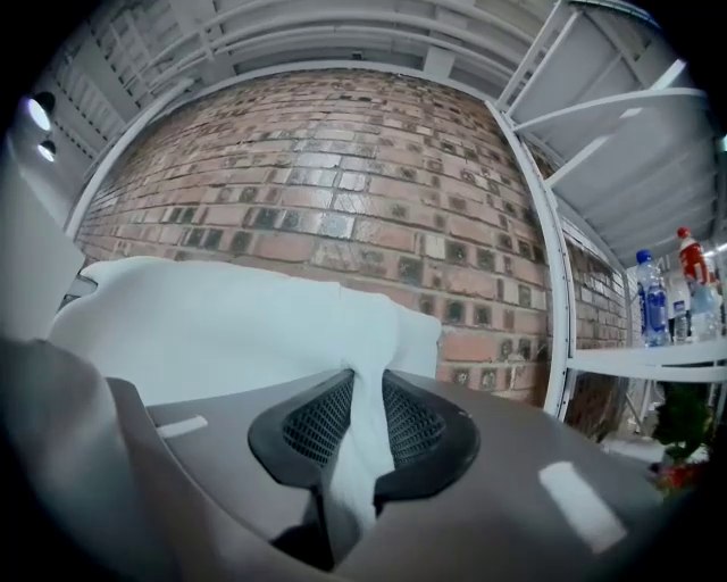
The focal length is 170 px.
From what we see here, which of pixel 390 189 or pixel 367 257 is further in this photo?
pixel 390 189

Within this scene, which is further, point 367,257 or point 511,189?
point 511,189

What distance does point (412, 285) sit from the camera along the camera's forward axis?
0.948ft

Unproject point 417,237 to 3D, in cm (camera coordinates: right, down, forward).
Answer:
(10.1, -9.5, 31.1)

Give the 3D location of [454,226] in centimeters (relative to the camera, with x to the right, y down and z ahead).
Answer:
(18.9, -12.5, 32.3)

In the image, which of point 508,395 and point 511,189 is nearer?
point 508,395

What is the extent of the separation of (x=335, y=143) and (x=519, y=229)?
0.525 metres

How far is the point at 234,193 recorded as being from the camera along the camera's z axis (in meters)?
0.318

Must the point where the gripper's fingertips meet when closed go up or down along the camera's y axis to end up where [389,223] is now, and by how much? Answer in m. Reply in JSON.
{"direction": "up", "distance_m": 0.174}

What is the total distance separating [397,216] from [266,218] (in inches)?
10.30

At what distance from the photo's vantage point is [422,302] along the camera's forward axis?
0.283 metres

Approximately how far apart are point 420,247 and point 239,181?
454 millimetres

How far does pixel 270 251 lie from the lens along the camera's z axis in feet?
0.950

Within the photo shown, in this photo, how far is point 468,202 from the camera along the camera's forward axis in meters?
0.343

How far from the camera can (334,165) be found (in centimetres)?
34.5

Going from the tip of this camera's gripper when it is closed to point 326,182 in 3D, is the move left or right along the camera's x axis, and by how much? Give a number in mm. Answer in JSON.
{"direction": "left", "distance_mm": 75}

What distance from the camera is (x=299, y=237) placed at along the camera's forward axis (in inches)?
11.76

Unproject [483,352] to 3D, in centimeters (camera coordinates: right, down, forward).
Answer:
(21.9, 12.2, 26.8)

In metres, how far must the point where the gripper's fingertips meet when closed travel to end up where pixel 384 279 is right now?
0.198

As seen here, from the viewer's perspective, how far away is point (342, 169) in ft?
1.124

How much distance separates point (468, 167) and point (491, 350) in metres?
0.467

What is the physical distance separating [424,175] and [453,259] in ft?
0.718

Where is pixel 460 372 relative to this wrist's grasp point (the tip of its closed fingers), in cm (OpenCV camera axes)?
(17.5, 9.7, 15.3)

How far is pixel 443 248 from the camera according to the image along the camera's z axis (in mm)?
309

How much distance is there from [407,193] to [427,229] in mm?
93
